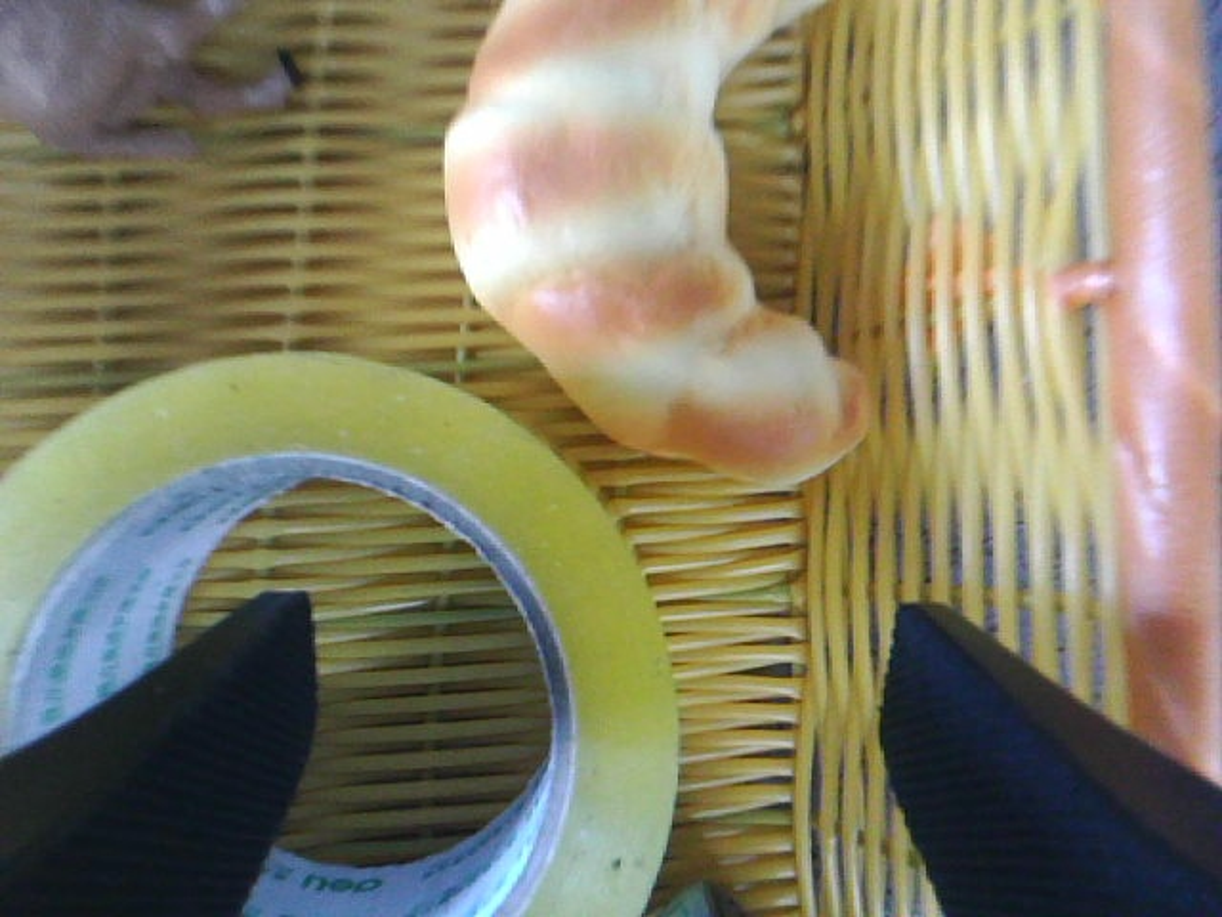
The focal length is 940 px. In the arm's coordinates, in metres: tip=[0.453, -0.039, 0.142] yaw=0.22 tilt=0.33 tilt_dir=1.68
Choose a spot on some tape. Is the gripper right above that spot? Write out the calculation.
Tape: pixel (117, 511)
Going straight down, the gripper lands at: (622, 651)
Gap right in the picture ≈ -0.074 m
Gap up in the picture ≈ 0.023 m
Picture right, in the arm's axes = (cos(yaw), sin(yaw)) = (cos(0.22), sin(0.22)) = (0.976, 0.218)
Picture up, in the arm's axes = (-sin(yaw), cos(yaw)) = (-0.218, 0.976)
Move = gap right × picture right + gap up × picture up = -0.074 × (0.976, 0.218) + 0.023 × (-0.218, 0.976) = (-0.077, 0.006) m
New position = tip + move = (0.453, -0.039) + (-0.077, 0.006) = (0.376, -0.033) m
Length of the move = √((-0.077)² + 0.006²) = 0.077 m
Lined up (within 0.02 m)? 0.077 ≥ 0.02, so no
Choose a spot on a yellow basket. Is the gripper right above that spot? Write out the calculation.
Yellow basket: pixel (919, 142)
Going straight down, the gripper lands at: (622, 651)
Gap right in the picture ≈ 0.056 m
Gap up in the picture ≈ 0.082 m
Picture right, in the arm's axes = (cos(yaw), sin(yaw)) = (cos(0.22), sin(0.22)) = (0.976, 0.218)
Picture up, in the arm's axes = (-sin(yaw), cos(yaw)) = (-0.218, 0.976)
Move = gap right × picture right + gap up × picture up = 0.056 × (0.976, 0.218) + 0.082 × (-0.218, 0.976) = (0.037, 0.092) m
New position = tip + move = (0.453, -0.039) + (0.037, 0.092) = (0.490, 0.053) m
Length of the move = √(0.037² + 0.092²) = 0.099 m
Lined up (within 0.02 m)? 0.099 ≥ 0.02, so no
